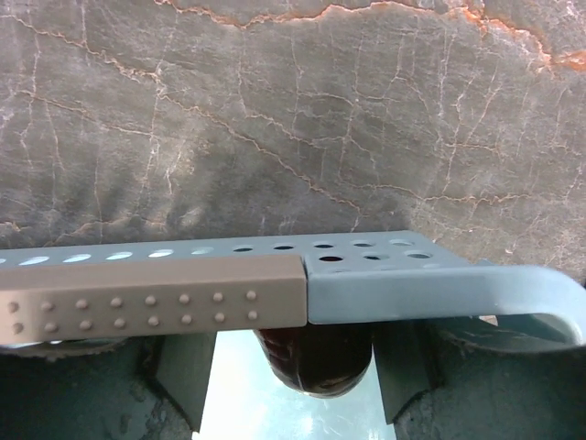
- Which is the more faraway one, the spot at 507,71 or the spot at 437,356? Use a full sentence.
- Between the spot at 437,356 and the spot at 507,71, the one that lies farther from the camera is the spot at 507,71.
